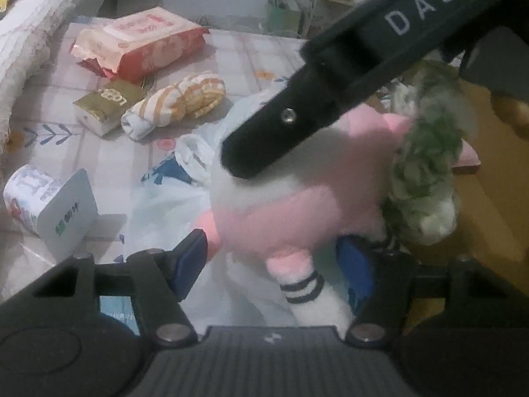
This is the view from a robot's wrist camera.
Question: How wide does the hand have to open to take the rolled orange-striped cloth?
Answer: 41 millimetres

Question: Which one is closer to the lens, the rolled orange-striped cloth or the wipes pack, in this image?
Answer: the rolled orange-striped cloth

Question: Determine the distance from the white tub seen at (52, 207) to the gold packet seen at (109, 101).
Answer: 166 millimetres

